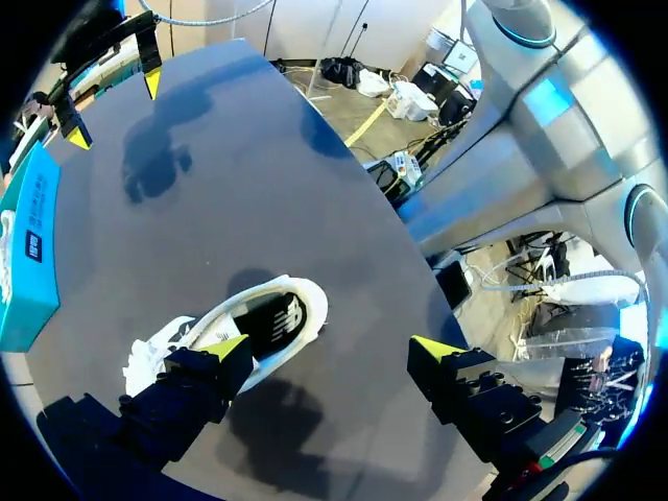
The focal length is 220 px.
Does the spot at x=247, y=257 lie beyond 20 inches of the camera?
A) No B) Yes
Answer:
A
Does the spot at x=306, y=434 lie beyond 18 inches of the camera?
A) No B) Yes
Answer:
A
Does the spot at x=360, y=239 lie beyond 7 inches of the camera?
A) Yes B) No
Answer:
A
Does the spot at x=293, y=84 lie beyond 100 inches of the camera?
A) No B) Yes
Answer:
A
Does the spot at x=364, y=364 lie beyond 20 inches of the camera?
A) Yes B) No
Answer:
B
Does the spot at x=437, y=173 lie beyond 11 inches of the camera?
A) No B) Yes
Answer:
B
